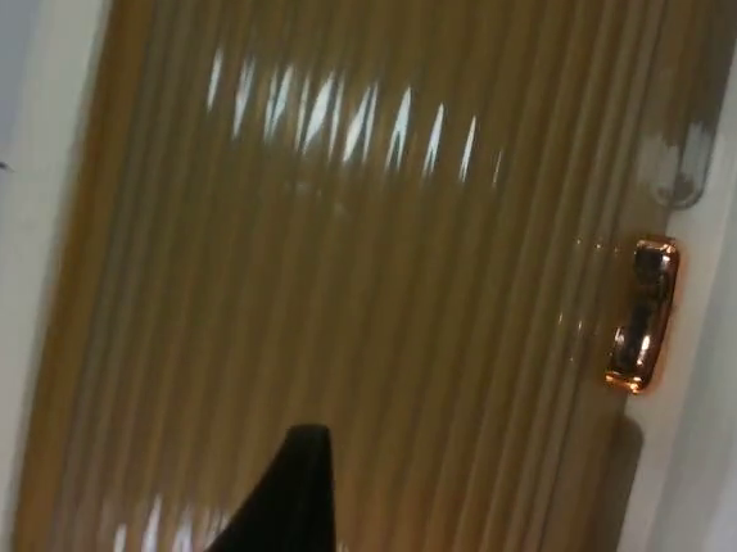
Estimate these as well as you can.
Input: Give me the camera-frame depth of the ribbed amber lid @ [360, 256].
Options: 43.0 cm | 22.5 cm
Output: 22.5 cm
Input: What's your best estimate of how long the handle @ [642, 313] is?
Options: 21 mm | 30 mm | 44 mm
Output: 44 mm
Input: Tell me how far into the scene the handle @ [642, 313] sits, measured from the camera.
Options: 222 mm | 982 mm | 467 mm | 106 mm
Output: 222 mm
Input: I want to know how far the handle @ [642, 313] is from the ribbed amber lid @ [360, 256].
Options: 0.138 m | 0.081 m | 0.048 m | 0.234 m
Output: 0.081 m
